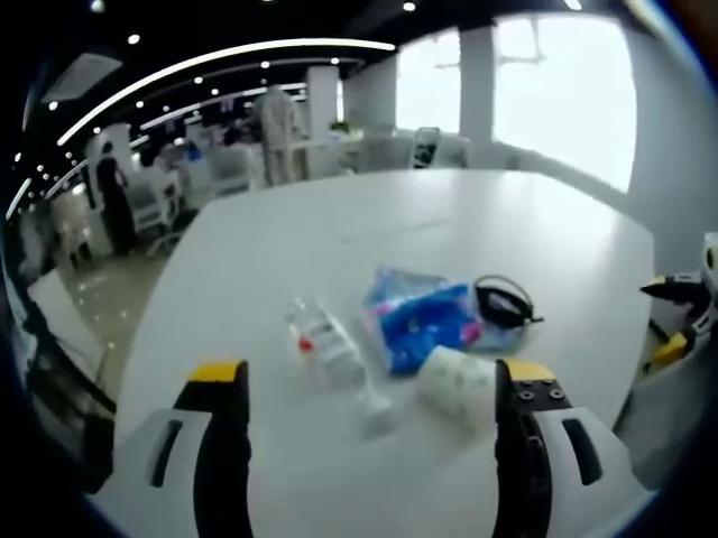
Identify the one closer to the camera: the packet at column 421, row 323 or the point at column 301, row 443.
the point at column 301, row 443

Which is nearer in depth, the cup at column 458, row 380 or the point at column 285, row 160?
the cup at column 458, row 380

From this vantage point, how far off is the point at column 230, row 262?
roughly 44.1 cm

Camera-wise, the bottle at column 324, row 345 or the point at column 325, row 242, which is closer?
the bottle at column 324, row 345

